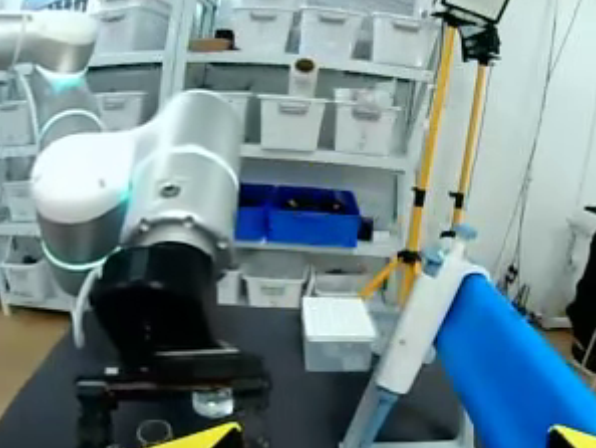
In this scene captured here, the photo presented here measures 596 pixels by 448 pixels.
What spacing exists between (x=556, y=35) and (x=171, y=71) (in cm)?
221.9

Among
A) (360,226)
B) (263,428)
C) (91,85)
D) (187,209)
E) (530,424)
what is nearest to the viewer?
(530,424)

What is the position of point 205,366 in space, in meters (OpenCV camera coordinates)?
(-0.061, 0.086, 0.252)

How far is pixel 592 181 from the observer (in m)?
2.33

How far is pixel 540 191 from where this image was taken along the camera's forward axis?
2377 mm

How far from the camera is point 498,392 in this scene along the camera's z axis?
0.20m

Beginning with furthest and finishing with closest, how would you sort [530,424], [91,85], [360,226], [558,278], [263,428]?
1. [558,278]
2. [91,85]
3. [360,226]
4. [263,428]
5. [530,424]

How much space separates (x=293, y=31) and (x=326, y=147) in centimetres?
62.1

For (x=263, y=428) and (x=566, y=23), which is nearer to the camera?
(x=263, y=428)

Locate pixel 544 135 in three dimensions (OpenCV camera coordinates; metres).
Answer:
(1.496, -0.603, 2.288)

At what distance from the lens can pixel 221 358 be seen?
256mm

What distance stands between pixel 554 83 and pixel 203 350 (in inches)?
106.90

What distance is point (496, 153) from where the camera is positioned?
2.32 m

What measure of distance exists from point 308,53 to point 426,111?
28.36 inches

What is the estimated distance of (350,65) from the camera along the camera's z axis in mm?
1756

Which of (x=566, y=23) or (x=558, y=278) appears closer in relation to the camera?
(x=566, y=23)

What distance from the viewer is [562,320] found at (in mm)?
2338

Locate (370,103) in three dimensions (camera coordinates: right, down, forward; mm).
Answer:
(281, -504, 1700)

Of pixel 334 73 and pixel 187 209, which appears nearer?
pixel 187 209

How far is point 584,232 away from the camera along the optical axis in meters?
1.94

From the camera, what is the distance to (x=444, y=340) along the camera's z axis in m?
0.29

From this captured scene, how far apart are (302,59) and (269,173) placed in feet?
3.02

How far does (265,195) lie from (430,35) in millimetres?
1186
